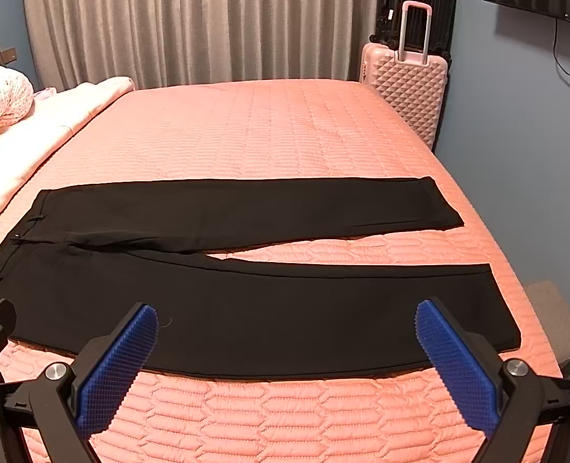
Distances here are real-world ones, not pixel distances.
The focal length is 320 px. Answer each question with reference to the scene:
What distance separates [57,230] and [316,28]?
160.3cm

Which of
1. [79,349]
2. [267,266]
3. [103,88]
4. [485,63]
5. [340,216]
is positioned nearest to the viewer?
[79,349]

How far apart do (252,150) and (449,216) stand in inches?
19.69

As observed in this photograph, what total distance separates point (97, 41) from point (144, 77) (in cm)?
43.6

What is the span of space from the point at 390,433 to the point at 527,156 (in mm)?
1118

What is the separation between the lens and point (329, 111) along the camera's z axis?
1019mm

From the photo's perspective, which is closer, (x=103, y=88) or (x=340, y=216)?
(x=340, y=216)

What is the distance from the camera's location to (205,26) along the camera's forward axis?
4.813ft

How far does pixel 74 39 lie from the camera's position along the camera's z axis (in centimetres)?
145.4

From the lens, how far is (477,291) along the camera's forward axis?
1.471 ft

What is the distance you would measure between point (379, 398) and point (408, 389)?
0.135 ft

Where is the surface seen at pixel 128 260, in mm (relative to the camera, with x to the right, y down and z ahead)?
(-266, 52, 498)

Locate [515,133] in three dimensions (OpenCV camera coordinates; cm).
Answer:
(90.1, -36.3, 96.5)

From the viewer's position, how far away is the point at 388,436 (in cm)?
29.4

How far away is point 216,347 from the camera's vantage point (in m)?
0.39

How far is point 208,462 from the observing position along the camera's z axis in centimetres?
27.2

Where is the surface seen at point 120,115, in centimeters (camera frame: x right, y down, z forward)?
(-62.8, -43.2, 104.5)

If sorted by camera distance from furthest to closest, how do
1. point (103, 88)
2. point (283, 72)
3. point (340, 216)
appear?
point (283, 72)
point (103, 88)
point (340, 216)

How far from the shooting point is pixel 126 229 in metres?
0.56

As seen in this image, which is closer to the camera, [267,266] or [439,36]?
[267,266]

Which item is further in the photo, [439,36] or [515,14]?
[439,36]

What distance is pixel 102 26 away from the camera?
1427 millimetres

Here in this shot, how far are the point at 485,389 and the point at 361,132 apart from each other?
0.90 meters
